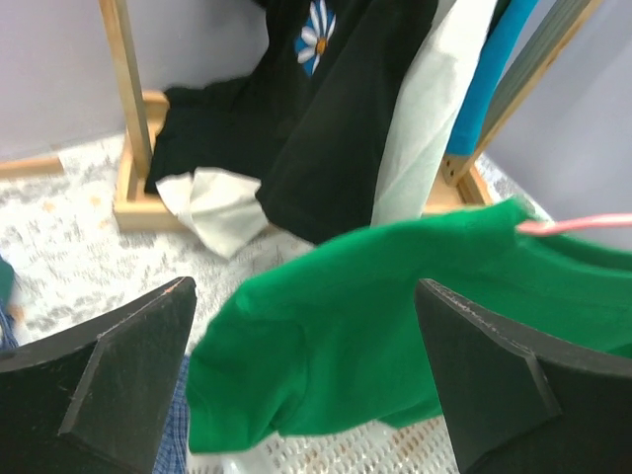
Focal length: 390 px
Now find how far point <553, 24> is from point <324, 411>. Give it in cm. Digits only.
52.7
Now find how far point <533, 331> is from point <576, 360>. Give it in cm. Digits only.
2.3
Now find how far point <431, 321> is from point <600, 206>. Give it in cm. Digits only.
72.9
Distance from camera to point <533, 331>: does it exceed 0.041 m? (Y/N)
Y
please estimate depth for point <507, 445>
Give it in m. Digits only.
0.082
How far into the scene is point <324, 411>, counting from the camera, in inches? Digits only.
10.3
